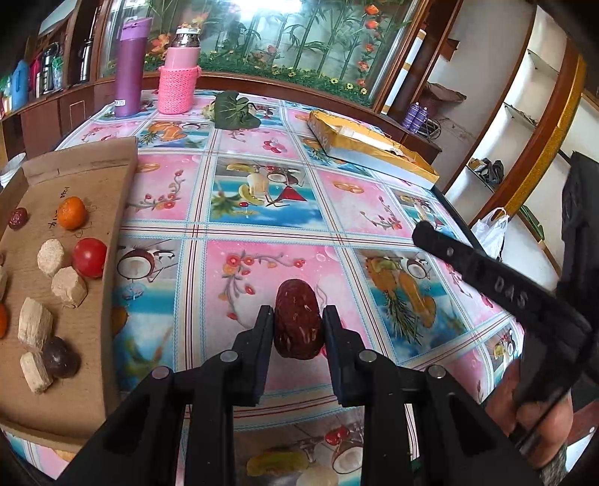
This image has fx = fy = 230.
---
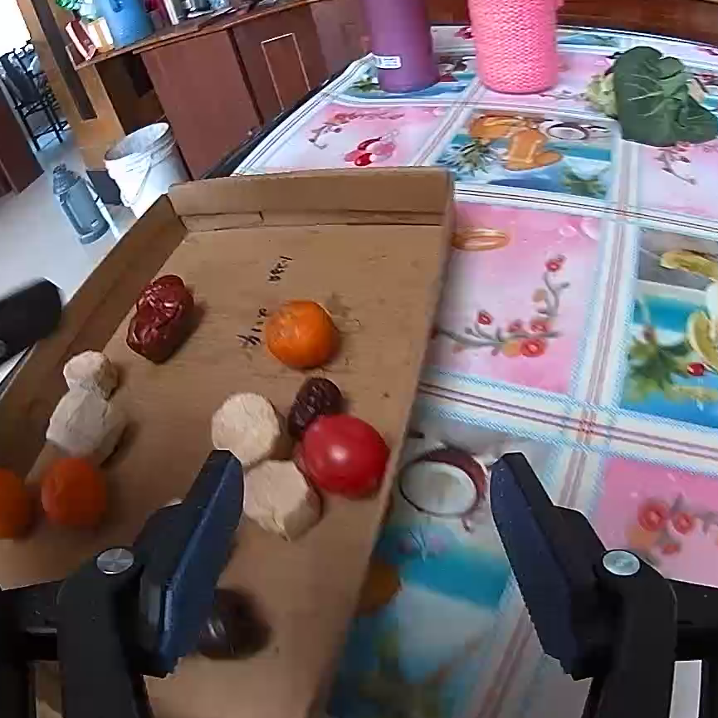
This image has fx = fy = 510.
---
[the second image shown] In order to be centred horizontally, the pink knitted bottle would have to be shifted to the left.
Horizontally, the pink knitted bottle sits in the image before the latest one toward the left.
